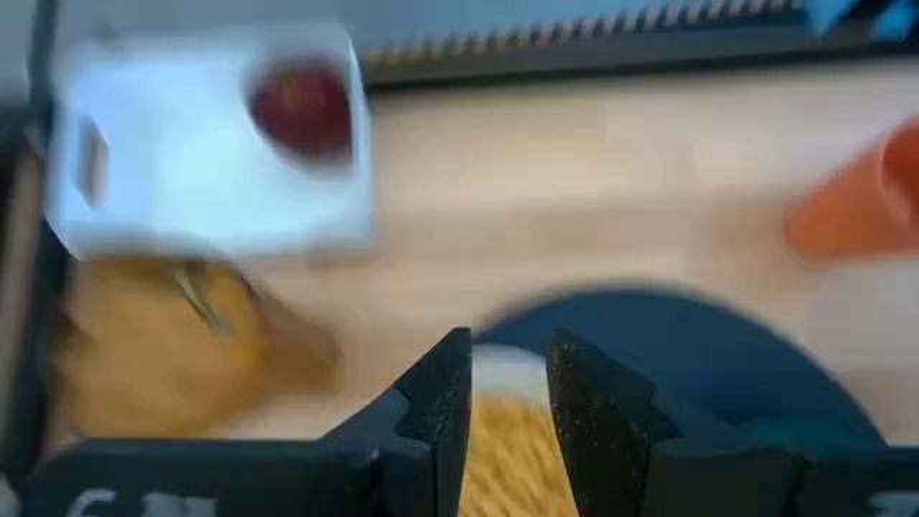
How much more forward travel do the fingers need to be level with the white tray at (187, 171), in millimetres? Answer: About 288 mm, forward only.
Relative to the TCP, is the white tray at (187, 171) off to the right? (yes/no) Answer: no
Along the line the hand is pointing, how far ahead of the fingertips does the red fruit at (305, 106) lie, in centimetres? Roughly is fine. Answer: Estimated 23 cm.
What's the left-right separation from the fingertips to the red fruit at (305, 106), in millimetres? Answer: 116 mm to the left, approximately.
